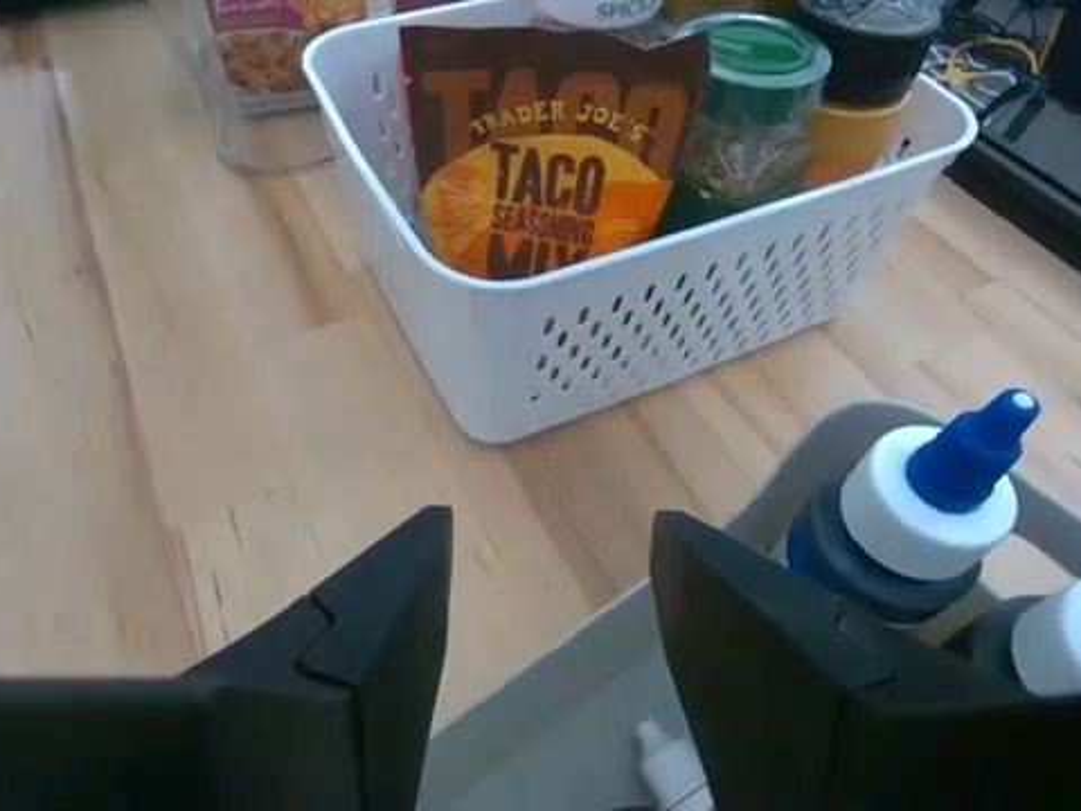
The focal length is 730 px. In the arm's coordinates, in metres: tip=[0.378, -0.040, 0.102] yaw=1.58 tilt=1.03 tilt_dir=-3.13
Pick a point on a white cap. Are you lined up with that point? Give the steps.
White cap: pixel (672, 769)
Going straight down, the gripper lands at: (537, 724)
Gap right in the picture ≈ 0.034 m
Gap up in the picture ≈ -0.010 m
Picture right, in the arm's axes = (cos(yaw), sin(yaw)) = (cos(1.58), sin(1.58)) = (-0.009, 1.000)
Picture up, in the arm's axes = (-sin(yaw), cos(yaw)) = (-1.000, -0.009)
Move = gap right × picture right + gap up × picture up = 0.034 × (-0.009, 1.000) + (-0.010) × (-1.000, -0.009) = (0.010, 0.034) m
Goal = tip + move = (0.378, -0.040) + (0.010, 0.034) = (0.388, -0.006) m
Distance to move = √(0.010² + 0.034²) = 0.035 m
Lined up (within 0.02 m)? 0.035 ≥ 0.02, so no
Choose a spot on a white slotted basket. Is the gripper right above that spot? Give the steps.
White slotted basket: pixel (541, 348)
Going straight down, the gripper lands at: (537, 724)
Gap right in the picture ≈ 0.001 m
Gap up in the picture ≈ 0.091 m
Picture right, in the arm's axes = (cos(yaw), sin(yaw)) = (cos(1.58), sin(1.58)) = (-0.009, 1.000)
Picture up, in the arm's axes = (-sin(yaw), cos(yaw)) = (-1.000, -0.009)
Move = gap right × picture right + gap up × picture up = 0.001 × (-0.009, 1.000) + 0.091 × (-1.000, -0.009) = (-0.091, 0.000) m
Goal = tip + move = (0.378, -0.040) + (-0.091, 0.000) = (0.287, -0.040) m
Distance to move = √((-0.091)² + 0.000²) = 0.091 m
Lined up (within 0.02 m)? 0.091 ≥ 0.02, so no
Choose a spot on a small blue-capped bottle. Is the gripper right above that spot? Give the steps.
Small blue-capped bottle: pixel (897, 528)
Going straight down, the gripper lands at: (537, 724)
Gap right in the picture ≈ 0.064 m
Gap up in the picture ≈ 0.014 m
Picture right, in the arm's axes = (cos(yaw), sin(yaw)) = (cos(1.58), sin(1.58)) = (-0.009, 1.000)
Picture up, in the arm's axes = (-sin(yaw), cos(yaw)) = (-1.000, -0.009)
Move = gap right × picture right + gap up × picture up = 0.064 × (-0.009, 1.000) + 0.014 × (-1.000, -0.009) = (-0.015, 0.064) m
Goal = tip + move = (0.378, -0.040) + (-0.015, 0.064) = (0.363, 0.024) m
Distance to move = √((-0.015)² + 0.064²) = 0.066 m
Lined up (within 0.02 m)? 0.066 ≥ 0.02, so no
